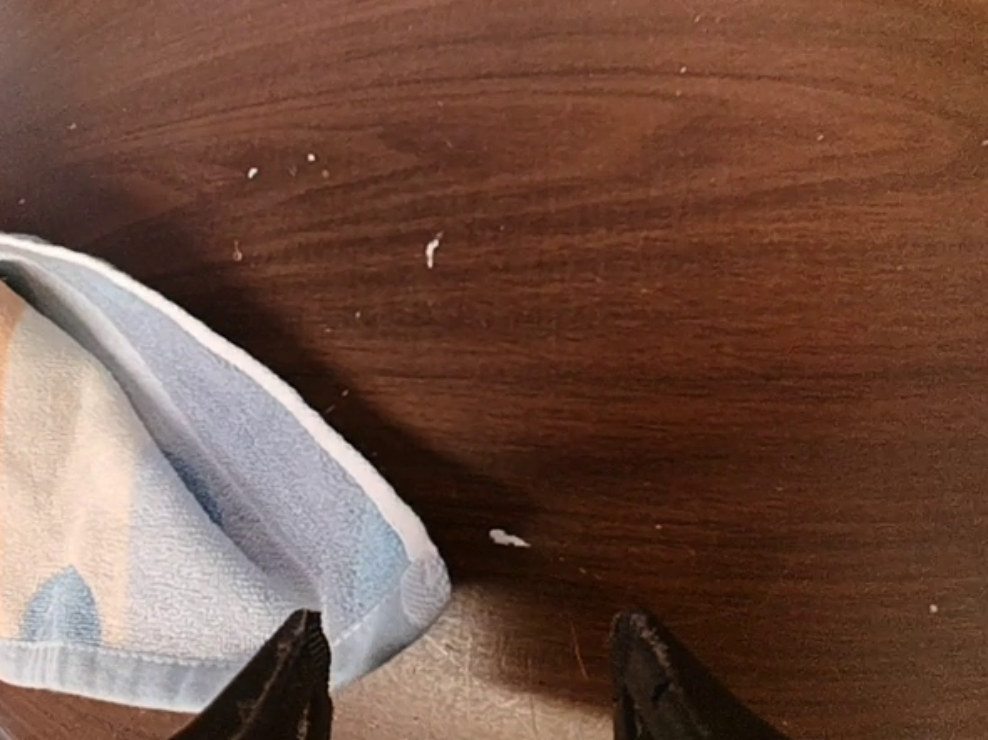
The distance separating the towel at column 159, row 501 from the fingertips is 9.2 centimetres.
